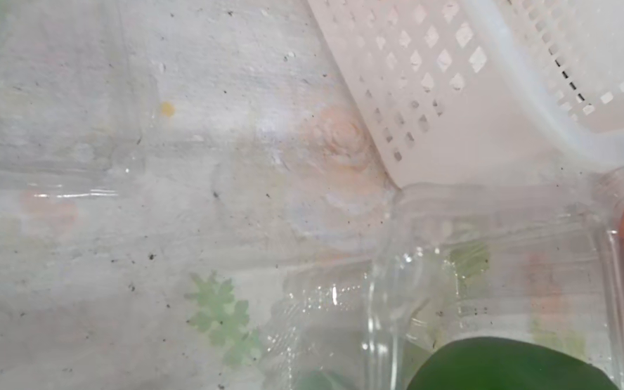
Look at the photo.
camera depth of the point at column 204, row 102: 8 inches
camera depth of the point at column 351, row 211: 8 inches
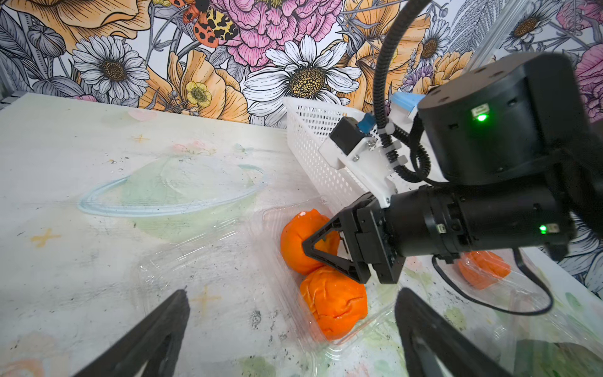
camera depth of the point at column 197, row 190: 13 inches
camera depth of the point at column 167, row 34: 17 inches
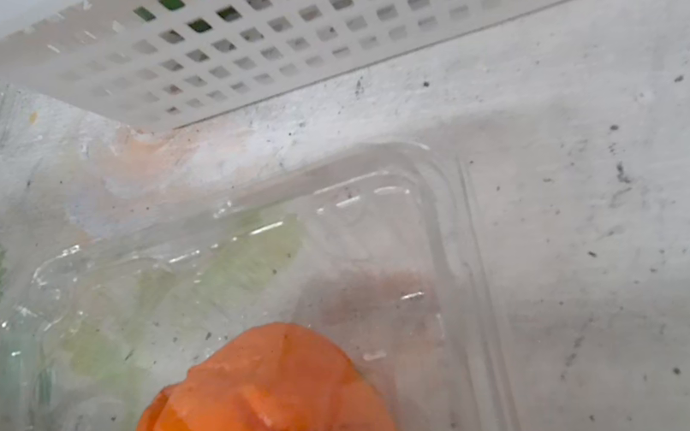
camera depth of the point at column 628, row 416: 6 inches
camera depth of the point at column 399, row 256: 7 inches
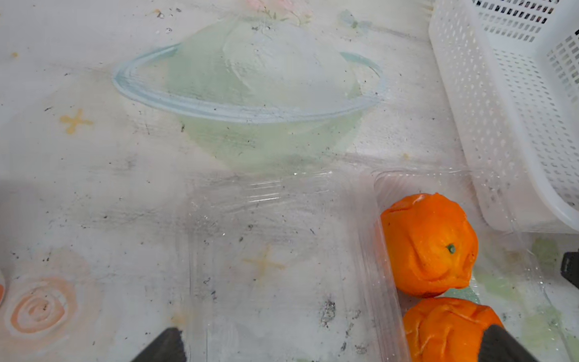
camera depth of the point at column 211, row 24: 14 inches
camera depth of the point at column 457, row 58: 14 inches
